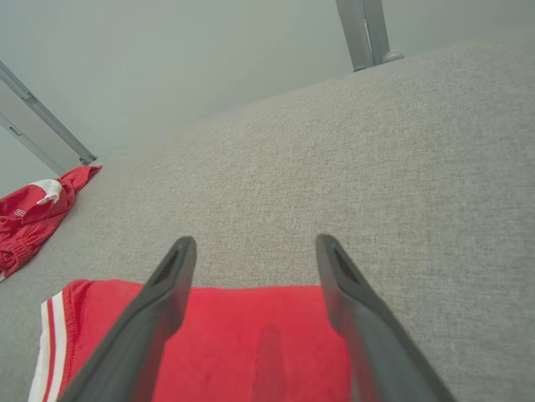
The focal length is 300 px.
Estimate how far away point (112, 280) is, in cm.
25.8
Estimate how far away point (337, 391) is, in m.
0.13
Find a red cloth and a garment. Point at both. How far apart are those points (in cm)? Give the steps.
Red cloth: pixel (27, 213), depth ≈ 38.5 cm
Garment: pixel (252, 385), depth ≈ 14.7 cm
Difference across the image ≈ 29.8 cm
Depth difference = 38.5 - 14.7 = 23.8 cm
Straight-line distance = sqrt(difference across the image^2 + depth difference^2) = sqrt(29.8^2 + 23.8^2) = 38.1 cm
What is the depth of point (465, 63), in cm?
22.7
